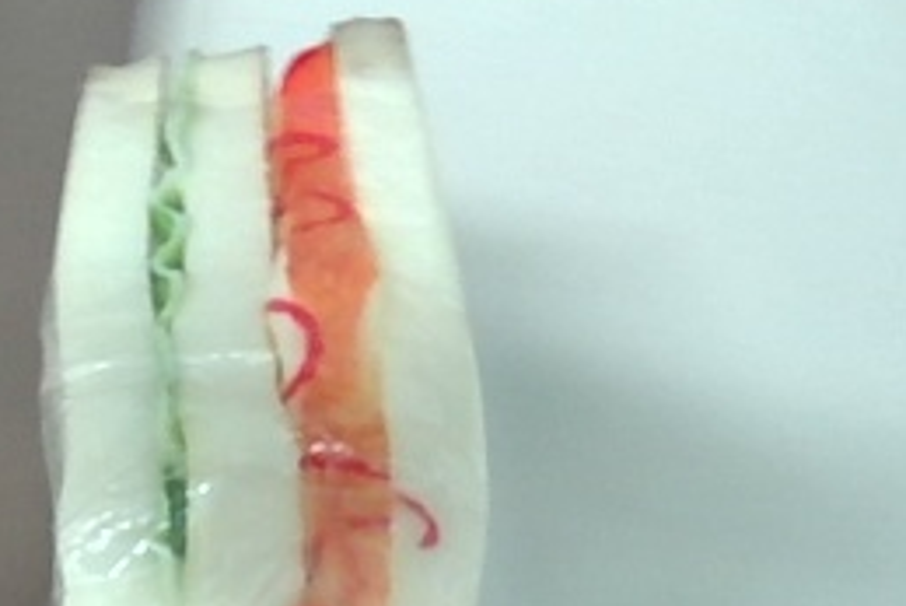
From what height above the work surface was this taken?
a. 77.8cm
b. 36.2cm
b
